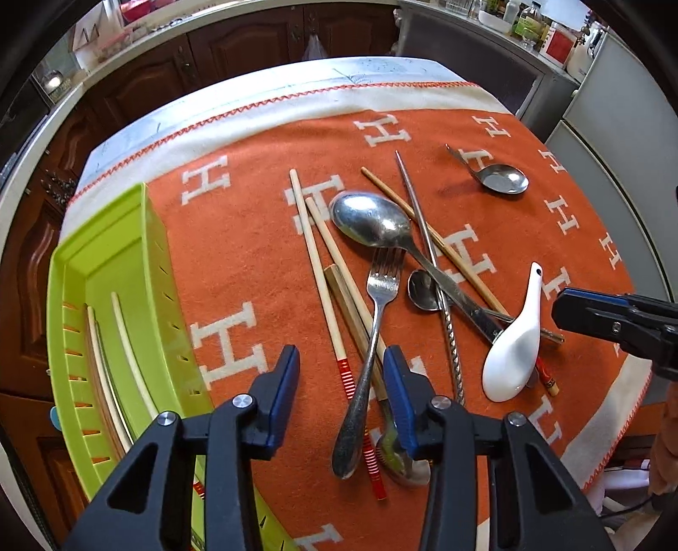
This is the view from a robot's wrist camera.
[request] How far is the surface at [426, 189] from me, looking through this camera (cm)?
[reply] 19.8 cm.
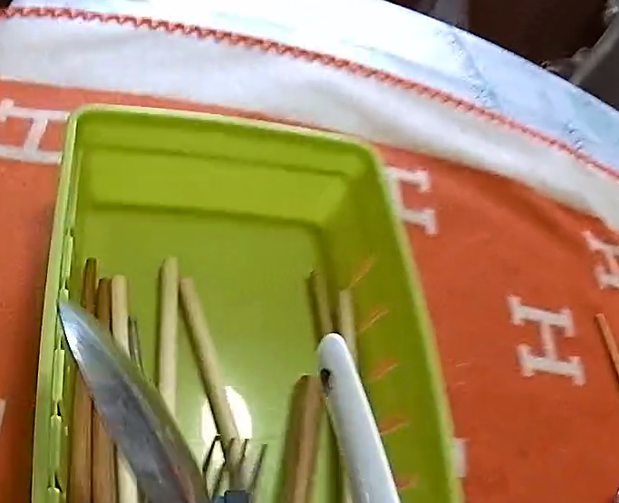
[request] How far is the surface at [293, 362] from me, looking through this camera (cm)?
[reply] 20.7 cm.
